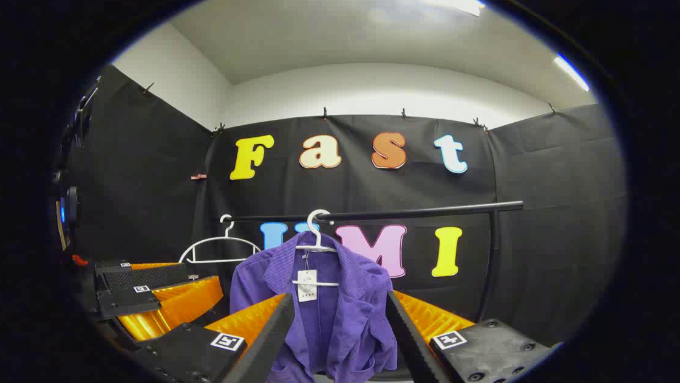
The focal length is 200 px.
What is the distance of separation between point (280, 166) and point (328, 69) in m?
1.388

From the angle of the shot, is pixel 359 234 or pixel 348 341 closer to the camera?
pixel 348 341

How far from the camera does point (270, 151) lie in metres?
1.052

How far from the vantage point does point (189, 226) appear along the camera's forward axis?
841 mm

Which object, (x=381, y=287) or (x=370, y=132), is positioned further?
(x=370, y=132)

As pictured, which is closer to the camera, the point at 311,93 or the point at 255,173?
the point at 255,173

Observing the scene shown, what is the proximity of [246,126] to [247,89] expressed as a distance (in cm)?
102.5

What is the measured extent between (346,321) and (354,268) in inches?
5.49

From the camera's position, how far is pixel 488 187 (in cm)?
90.0

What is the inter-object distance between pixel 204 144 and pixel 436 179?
147.1 centimetres

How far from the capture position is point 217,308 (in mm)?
712

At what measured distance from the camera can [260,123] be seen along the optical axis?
3.683 ft

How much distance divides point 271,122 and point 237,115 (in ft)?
2.486

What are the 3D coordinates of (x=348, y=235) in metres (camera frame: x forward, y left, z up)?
(0.881, -0.039, -0.232)

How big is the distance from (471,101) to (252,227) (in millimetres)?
2008

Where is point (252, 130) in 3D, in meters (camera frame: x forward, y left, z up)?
(1.112, 0.560, 0.456)

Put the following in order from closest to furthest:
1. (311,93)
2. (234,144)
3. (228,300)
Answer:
(228,300), (234,144), (311,93)

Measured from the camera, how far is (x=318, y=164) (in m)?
1.012

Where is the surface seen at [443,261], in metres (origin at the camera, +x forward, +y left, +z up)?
(0.798, -0.509, -0.375)

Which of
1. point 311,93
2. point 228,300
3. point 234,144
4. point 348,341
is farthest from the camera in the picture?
point 311,93

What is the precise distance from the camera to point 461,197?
2.945ft

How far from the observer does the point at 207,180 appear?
1.006 meters

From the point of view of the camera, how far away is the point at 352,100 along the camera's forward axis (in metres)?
1.403
